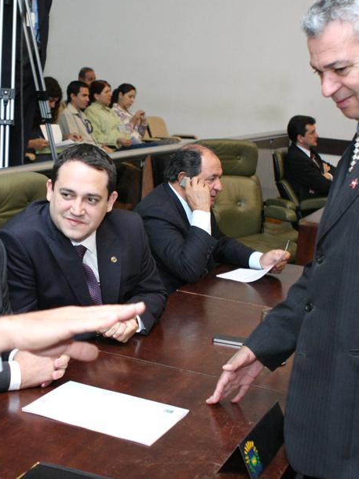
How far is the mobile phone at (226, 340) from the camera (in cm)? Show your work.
Edges: (212, 338), (243, 343)
Physical span parallel to the image plane: about 9.0 cm
Span in the image = sqrt((243 - 212)^2 + (343 - 338)^2) = 31 px
Focal length: about 700 px
Distance from the camera = focal length * physical span / span in the image = 700 * 9.0 / 31 = 203.2 cm
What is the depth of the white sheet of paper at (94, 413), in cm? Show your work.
Edges: (21, 409), (188, 411)
Physical span parallel to the image plane: about 35.3 cm
Span in the image = sqrt((188 - 21)^2 + (411 - 409)^2) = 167 px
Distance from the camera = focal length * physical span / span in the image = 700 * 35.3 / 167 = 148.0 cm
